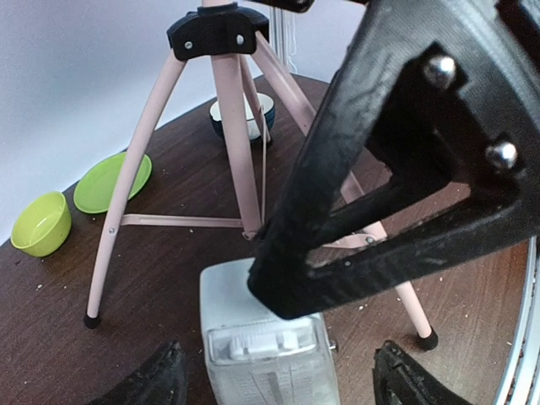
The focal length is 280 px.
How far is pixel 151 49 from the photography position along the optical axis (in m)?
0.479

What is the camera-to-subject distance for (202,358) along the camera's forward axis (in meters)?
0.258

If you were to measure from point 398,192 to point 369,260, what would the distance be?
59 millimetres

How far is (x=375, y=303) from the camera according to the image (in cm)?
28.2

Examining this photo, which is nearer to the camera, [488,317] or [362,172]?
[488,317]

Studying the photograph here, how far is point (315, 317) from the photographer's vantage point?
8.3cm

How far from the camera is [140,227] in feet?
1.215

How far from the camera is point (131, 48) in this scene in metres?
0.445

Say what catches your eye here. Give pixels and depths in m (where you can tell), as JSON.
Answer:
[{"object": "small white-and-dark bowl", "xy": [252, 122]}, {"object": "metronome", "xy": [262, 355], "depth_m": 0.077}]

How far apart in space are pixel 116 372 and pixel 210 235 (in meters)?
0.203

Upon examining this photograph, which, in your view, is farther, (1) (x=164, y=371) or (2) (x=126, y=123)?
(2) (x=126, y=123)

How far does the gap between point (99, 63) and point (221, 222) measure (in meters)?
0.416

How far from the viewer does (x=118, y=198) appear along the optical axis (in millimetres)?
192

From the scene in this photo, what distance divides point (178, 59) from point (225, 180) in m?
0.282

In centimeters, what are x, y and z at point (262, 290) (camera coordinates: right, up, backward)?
(-0.4, -1.9, -6.7)

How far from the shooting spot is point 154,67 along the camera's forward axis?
505mm

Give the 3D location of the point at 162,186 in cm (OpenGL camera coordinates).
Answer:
(-18.3, 3.9, -42.6)

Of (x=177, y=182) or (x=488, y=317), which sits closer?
(x=488, y=317)
